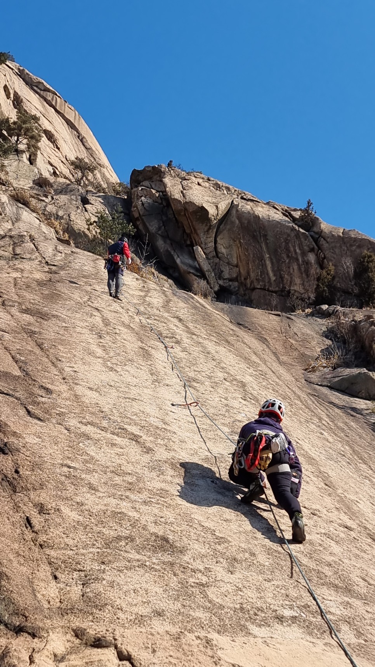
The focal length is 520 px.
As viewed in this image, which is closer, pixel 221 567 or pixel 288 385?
pixel 221 567

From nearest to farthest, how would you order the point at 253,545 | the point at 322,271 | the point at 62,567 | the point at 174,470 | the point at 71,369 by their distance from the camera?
the point at 62,567 → the point at 253,545 → the point at 174,470 → the point at 71,369 → the point at 322,271

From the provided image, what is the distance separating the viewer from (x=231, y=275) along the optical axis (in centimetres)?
2264

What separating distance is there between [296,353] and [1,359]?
963 cm

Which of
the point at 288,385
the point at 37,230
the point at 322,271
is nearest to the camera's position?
the point at 288,385

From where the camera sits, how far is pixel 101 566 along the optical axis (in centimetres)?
333

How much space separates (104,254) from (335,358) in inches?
348

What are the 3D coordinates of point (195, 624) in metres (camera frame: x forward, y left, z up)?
(3.07, -0.05, -1.73)

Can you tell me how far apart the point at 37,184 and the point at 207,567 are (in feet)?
80.3

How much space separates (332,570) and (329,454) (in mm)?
3854

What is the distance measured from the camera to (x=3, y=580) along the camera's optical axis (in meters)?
2.99

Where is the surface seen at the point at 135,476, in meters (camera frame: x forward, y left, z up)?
(4.75, 0.48, -1.32)

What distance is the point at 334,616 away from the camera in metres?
3.73

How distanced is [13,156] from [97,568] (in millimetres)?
25732

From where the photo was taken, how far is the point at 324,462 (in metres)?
7.66

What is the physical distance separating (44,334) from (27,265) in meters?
4.08

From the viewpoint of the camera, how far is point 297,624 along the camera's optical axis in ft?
11.3

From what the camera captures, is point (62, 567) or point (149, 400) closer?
point (62, 567)

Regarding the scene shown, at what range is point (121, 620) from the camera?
2.93 meters

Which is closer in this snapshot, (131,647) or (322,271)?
(131,647)

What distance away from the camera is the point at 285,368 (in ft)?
42.1

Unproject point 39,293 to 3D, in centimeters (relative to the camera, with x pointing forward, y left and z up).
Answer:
(923, 264, 72)

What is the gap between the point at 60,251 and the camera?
12.7m
